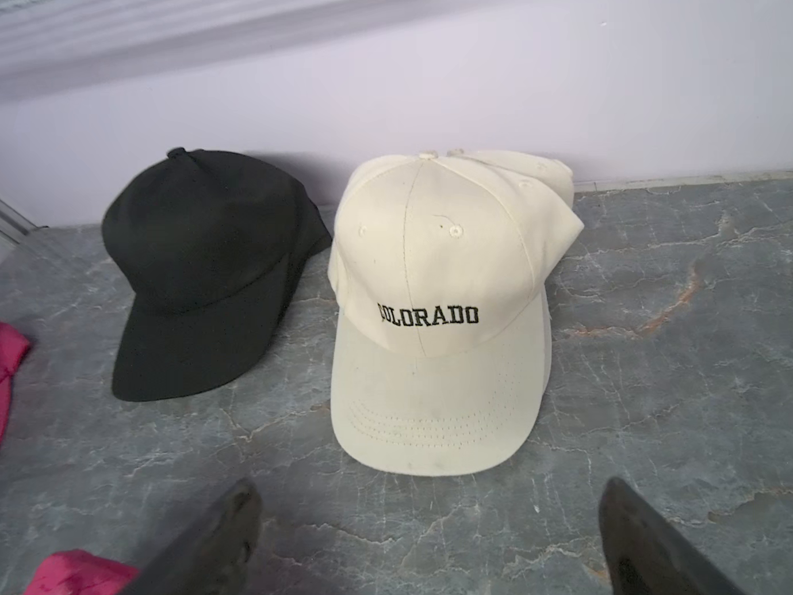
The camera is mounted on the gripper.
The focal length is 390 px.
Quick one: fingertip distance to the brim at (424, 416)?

That's about 0.185 m.

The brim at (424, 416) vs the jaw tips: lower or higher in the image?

The brim at (424, 416) is higher in the image.

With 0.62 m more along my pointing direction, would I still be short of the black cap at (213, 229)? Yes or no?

no

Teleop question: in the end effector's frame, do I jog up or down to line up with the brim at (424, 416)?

It's down in the gripper's frame.

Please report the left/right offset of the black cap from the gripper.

Should be 0.186 m left.

